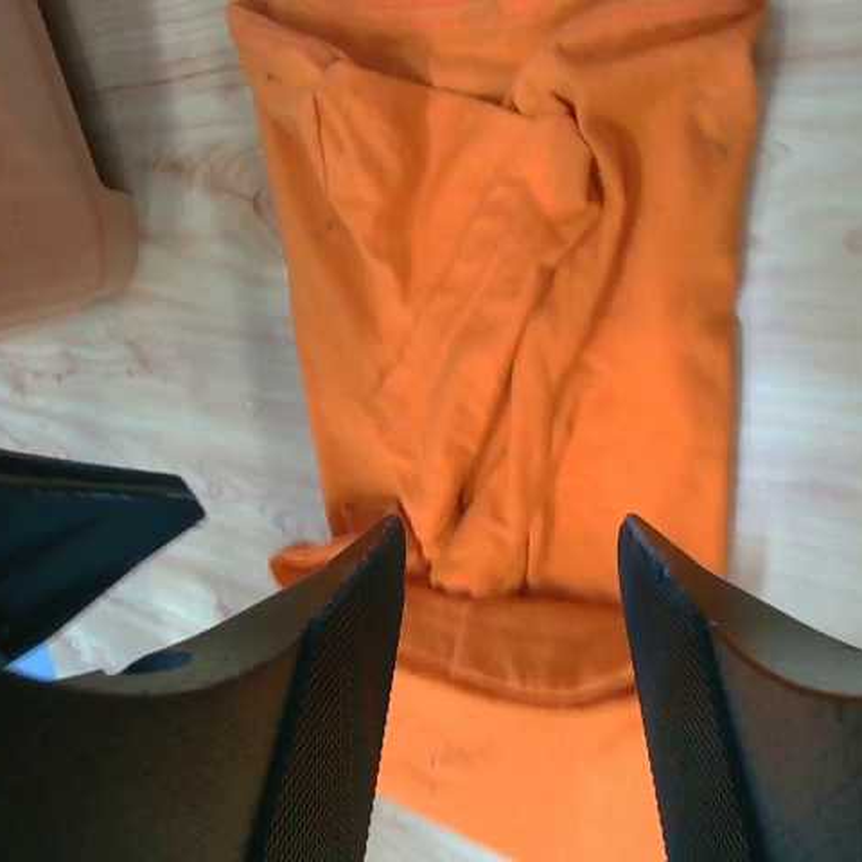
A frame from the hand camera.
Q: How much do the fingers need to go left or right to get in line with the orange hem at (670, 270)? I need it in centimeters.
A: 4.9 right
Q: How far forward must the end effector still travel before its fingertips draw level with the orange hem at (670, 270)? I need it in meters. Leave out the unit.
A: 0.101
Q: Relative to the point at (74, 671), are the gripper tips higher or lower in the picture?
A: higher
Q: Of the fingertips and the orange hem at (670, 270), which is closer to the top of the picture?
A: the orange hem at (670, 270)
